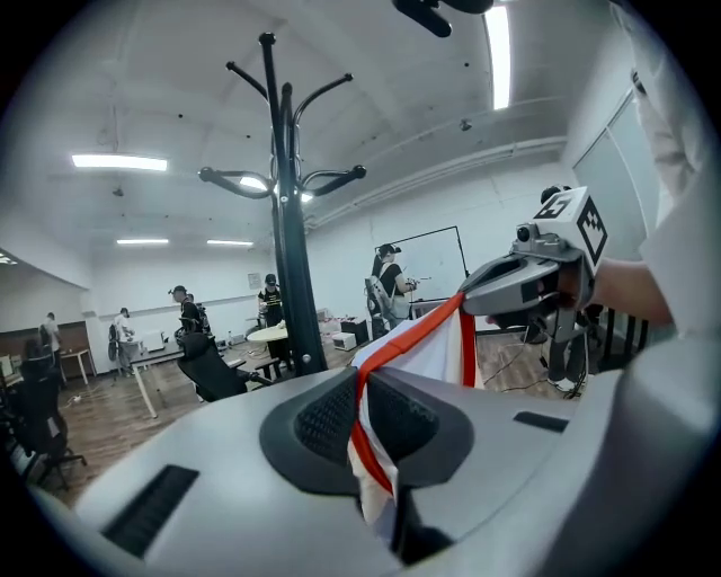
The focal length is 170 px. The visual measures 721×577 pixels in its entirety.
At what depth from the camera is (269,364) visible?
136.5cm

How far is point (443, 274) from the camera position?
6.769 feet

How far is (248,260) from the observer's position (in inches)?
192.69

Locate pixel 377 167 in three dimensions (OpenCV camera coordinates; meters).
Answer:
(0.358, -2.310, 2.926)

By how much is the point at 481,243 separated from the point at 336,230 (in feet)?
10.183

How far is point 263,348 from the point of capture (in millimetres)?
3727

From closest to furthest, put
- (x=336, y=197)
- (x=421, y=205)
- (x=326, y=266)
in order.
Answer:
1. (x=421, y=205)
2. (x=336, y=197)
3. (x=326, y=266)

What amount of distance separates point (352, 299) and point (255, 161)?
3.321 m

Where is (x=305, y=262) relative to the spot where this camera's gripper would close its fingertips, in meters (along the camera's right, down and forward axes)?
(-0.095, -0.092, 0.158)

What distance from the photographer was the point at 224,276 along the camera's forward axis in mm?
4315

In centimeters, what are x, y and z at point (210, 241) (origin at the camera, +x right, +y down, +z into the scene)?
(-353.7, -103.8, 320.5)

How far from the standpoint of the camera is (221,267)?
4.236m

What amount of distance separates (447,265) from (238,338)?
5.761 meters

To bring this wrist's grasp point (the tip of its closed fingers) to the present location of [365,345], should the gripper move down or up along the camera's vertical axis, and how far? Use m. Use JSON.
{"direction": "down", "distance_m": 1.137}

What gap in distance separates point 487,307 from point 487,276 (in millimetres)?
55

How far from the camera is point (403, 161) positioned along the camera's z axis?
274.5 cm

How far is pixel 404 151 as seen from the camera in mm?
2554

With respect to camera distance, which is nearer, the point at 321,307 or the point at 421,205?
the point at 421,205

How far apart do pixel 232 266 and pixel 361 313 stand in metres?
4.175

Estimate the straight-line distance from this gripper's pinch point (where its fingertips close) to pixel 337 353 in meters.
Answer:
3.189

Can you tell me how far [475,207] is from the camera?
2.400 metres

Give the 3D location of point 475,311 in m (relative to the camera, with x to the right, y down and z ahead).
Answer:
(0.112, 0.025, 0.145)

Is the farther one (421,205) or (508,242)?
(421,205)

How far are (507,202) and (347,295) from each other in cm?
362.6

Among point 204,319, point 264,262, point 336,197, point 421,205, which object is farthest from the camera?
point 264,262

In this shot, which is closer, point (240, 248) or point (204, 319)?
point (204, 319)

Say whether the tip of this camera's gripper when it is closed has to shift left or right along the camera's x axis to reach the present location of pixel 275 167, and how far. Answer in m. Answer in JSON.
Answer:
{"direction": "left", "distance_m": 0.151}
